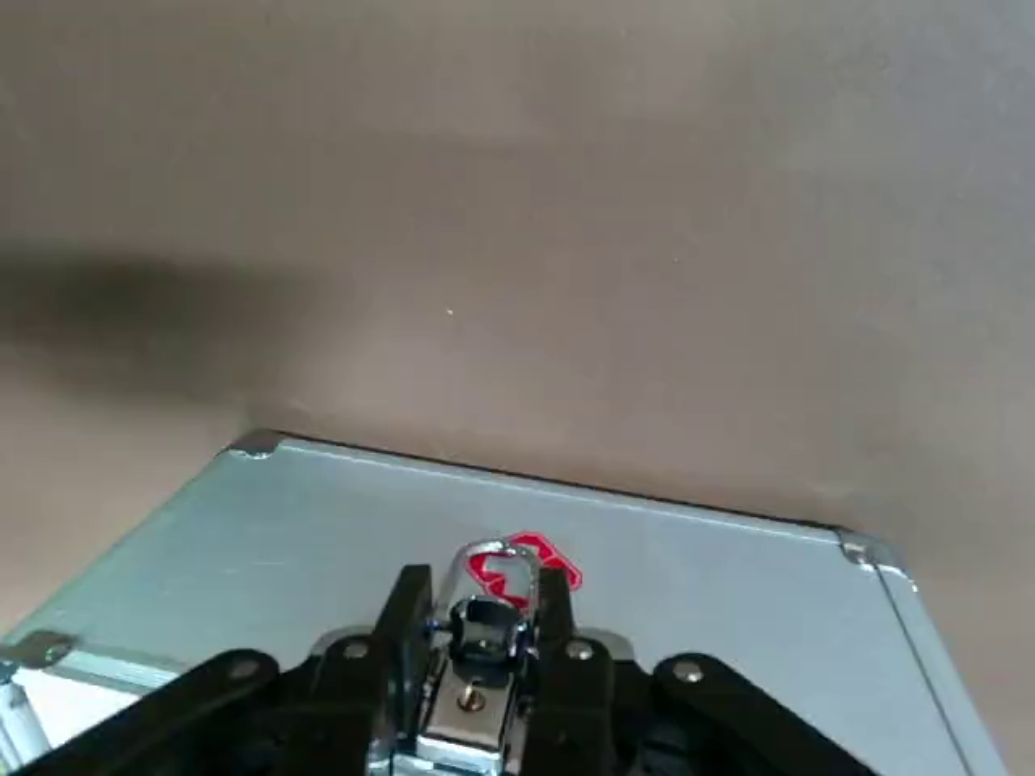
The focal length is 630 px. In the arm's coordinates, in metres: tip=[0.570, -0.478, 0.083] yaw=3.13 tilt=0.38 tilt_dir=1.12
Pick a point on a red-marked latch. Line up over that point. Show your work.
Red-marked latch: pixel (482, 566)
Spot straight below the gripper: (487, 600)
Offset right in the image ≈ -0.008 m
Offset up in the image ≈ -0.015 m (measured parallel to the ground, though from here the point appears above the landing spot)
Image right, in the arm's axes = (cos(yaw), sin(yaw)) = (cos(3.13), sin(3.13)) = (-1.000, 0.012)
Image up, in the arm's axes = (-sin(yaw), cos(yaw)) = (-0.012, -1.000)
Move = offset right · image right + offset up · image up = -0.008 · (-1.000, 0.012) + (-0.015) · (-0.012, -1.000) = (0.008, 0.015) m
Goal = tip + move = (0.570, -0.478) + (0.008, 0.015) = (0.578, -0.463) m
Length of the move = √(0.008² + 0.015²) = 0.017 m
Lined up before the move (within 0.02 m)? 0.017 < 0.02, so yes
